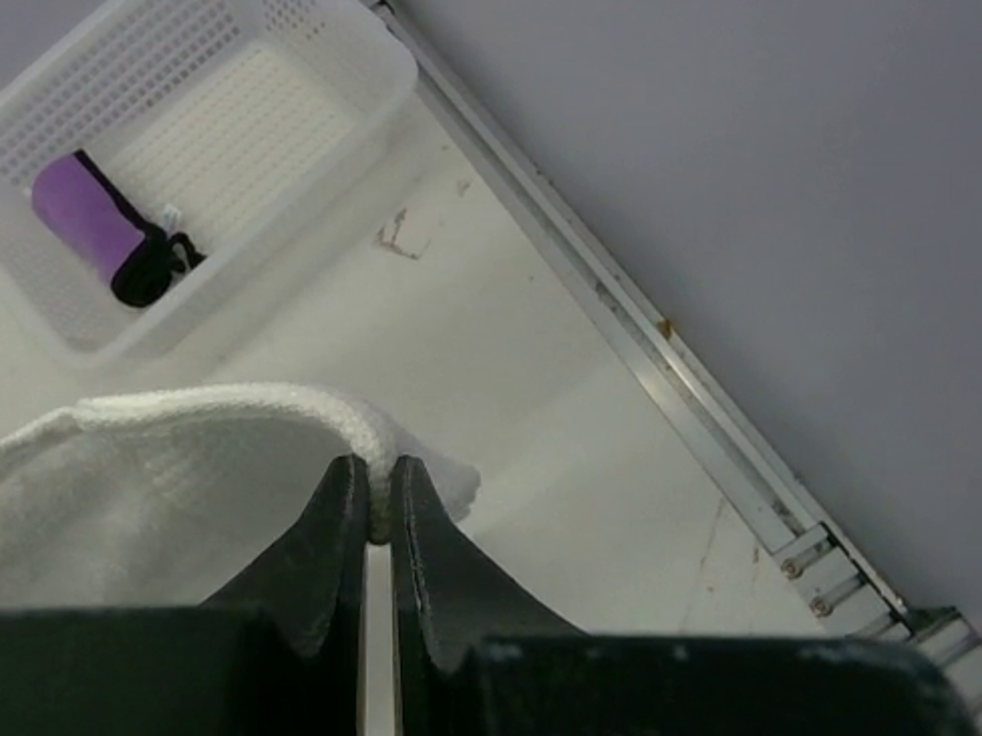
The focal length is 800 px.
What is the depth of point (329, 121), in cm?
69.8
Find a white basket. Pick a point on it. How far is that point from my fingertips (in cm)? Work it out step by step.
Where the fingertips would meet: pixel (378, 472), depth: about 14.9 cm
White basket: pixel (234, 91), depth: about 72.5 cm
Forward = object depth - fingertip depth = 72.5 - 14.9 = 57.6 cm
Right of the fingertips: about -13.8 cm
Down from the fingertips: about -28.0 cm
Distance = sqrt(forward^2 + right^2 + down^2) = sqrt(57.6^2 + (-13.8)^2 + (-28.0)^2) = 65.5 cm
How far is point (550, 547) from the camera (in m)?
0.564
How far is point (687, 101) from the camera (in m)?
0.443
